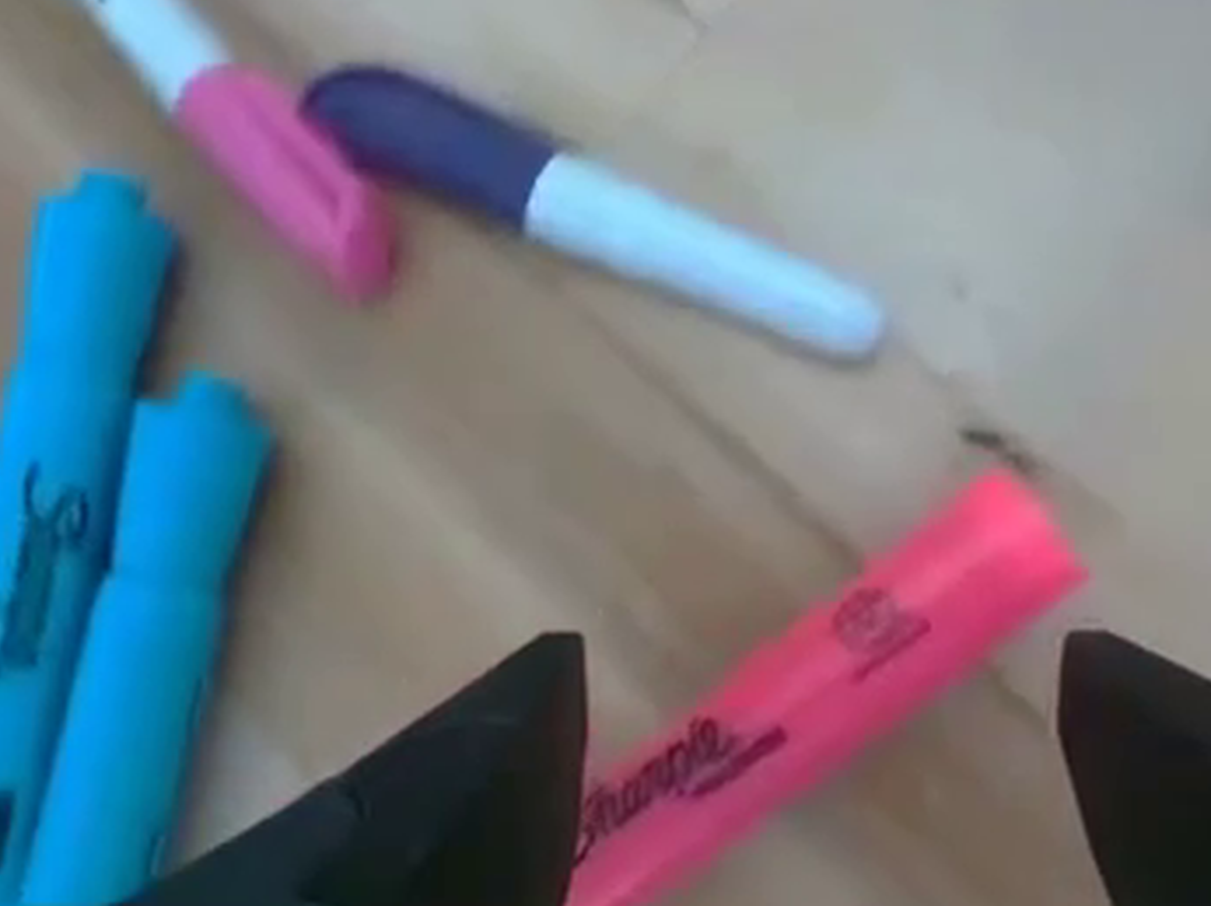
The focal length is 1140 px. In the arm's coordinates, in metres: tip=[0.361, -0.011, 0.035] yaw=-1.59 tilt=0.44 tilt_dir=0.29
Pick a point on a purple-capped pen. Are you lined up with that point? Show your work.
Purple-capped pen: pixel (589, 197)
Where the gripper would land: (838, 636)
Offset right in the image ≈ -0.033 m
Offset up in the image ≈ 0.058 m
Image right, in the arm's axes = (cos(yaw), sin(yaw)) = (cos(-1.59), sin(-1.59)) = (-0.019, -1.000)
Image up, in the arm's axes = (-sin(yaw), cos(yaw)) = (1.000, -0.019)
Move = offset right * image right + offset up * image up = -0.033 * (-0.019, -1.000) + 0.058 * (1.000, -0.019) = (0.059, 0.032) m
Target = tip + move = (0.361, -0.011) + (0.059, 0.032) = (0.420, 0.021) m
Distance to move = sqrt(0.059^2 + 0.032^2) = 0.067 m
Lined up (within 0.02 m)? 0.067 >= 0.02, so no
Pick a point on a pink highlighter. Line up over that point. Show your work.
Pink highlighter: pixel (796, 711)
Where the gripper would land: (838, 636)
Offset right in the image ≈ -0.006 m
Offset up in the image ≈ -0.009 m
Image right, in the arm's axes = (cos(yaw), sin(yaw)) = (cos(-1.59), sin(-1.59)) = (-0.019, -1.000)
Image up, in the arm's axes = (-sin(yaw), cos(yaw)) = (1.000, -0.019)
Move = offset right * image right + offset up * image up = -0.006 * (-0.019, -1.000) + (-0.009) * (1.000, -0.019) = (-0.009, 0.006) m
Target = tip + move = (0.361, -0.011) + (-0.009, 0.006) = (0.352, -0.005) m
Distance to move = sqrt((-0.009)^2 + 0.006^2) = 0.011 m
Lined up before the move (within 0.02 m)? 0.011 < 0.02, so yes
